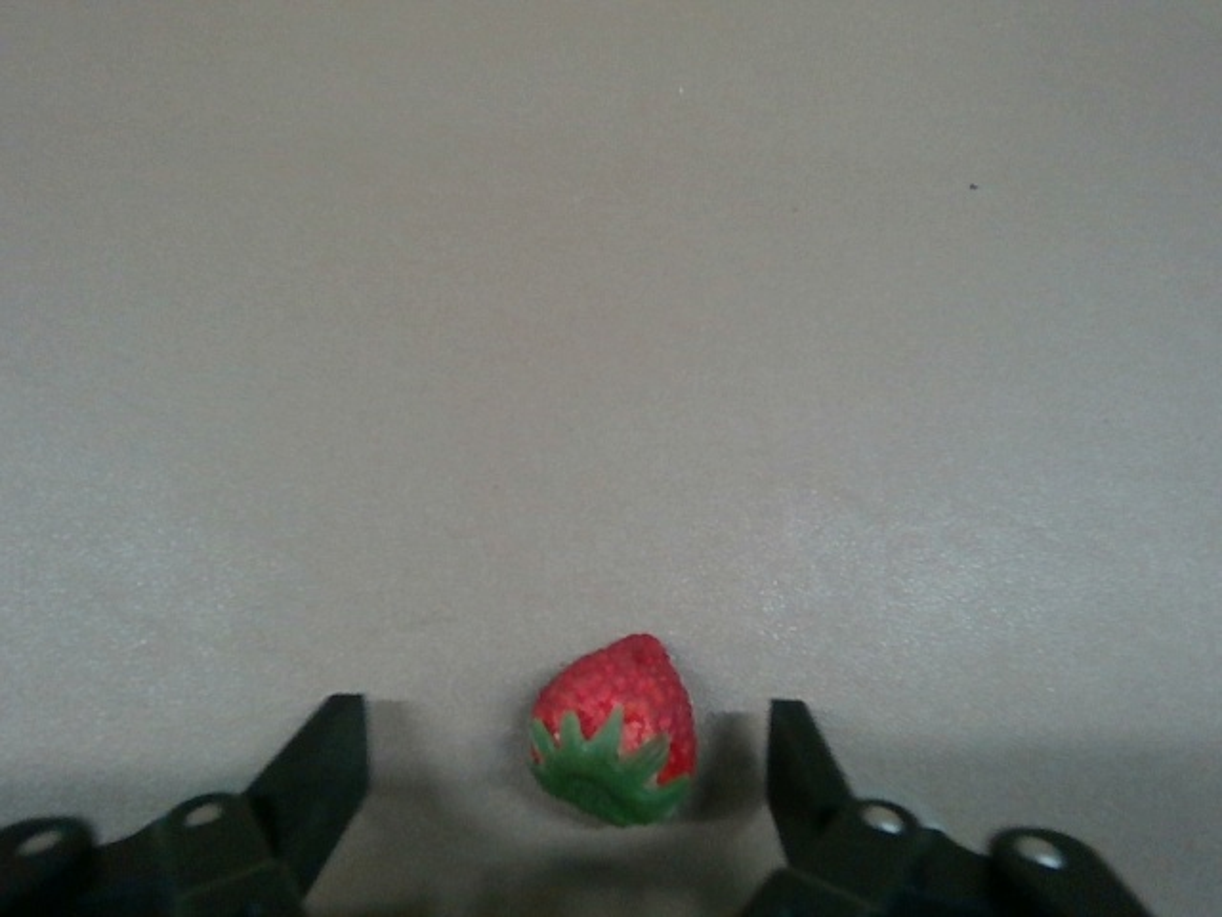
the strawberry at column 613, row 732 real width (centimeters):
3
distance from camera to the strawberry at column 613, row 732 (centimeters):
13
